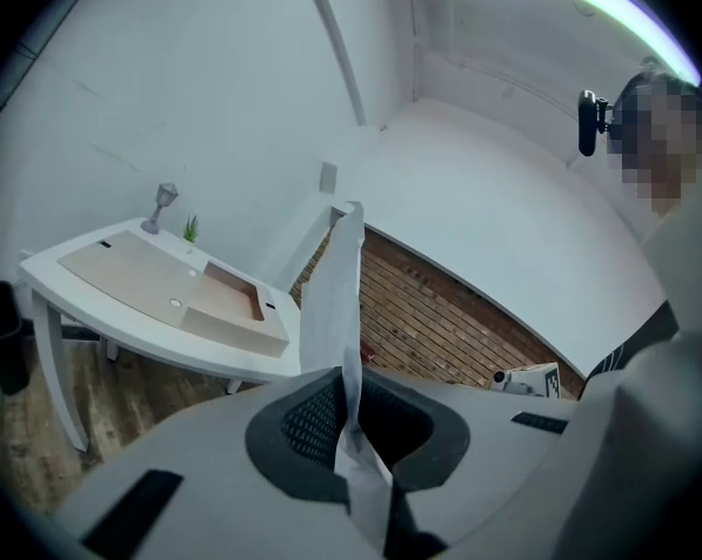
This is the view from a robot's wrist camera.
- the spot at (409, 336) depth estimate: 111 centimeters
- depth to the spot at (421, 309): 113 centimeters
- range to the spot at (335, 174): 113 centimeters
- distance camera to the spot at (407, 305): 116 centimeters
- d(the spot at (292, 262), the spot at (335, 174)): 71 centimeters
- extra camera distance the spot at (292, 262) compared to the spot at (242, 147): 61 centimeters
